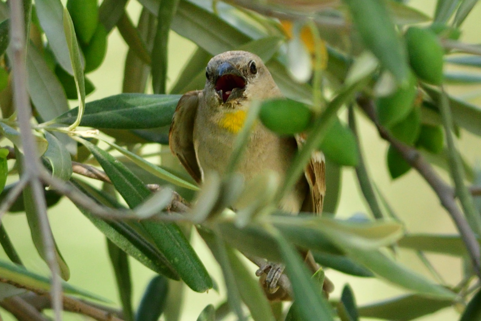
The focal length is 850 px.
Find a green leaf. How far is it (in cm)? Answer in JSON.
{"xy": [155, 229], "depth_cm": 27.6}
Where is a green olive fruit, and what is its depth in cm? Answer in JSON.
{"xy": [425, 54], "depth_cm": 25.2}
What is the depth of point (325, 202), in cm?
36.9
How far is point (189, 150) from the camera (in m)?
0.389
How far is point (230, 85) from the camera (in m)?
0.377
